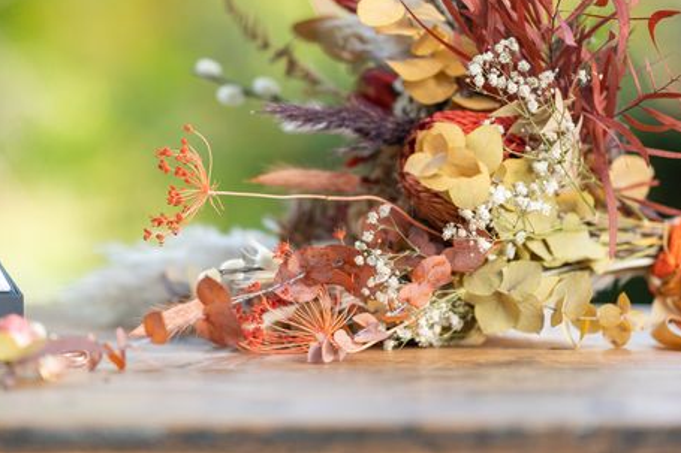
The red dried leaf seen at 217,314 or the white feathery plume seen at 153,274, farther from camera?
The white feathery plume is deeper.
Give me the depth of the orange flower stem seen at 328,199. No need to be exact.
Approximately 106 cm.
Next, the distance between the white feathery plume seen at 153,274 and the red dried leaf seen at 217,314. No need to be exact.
~21 cm
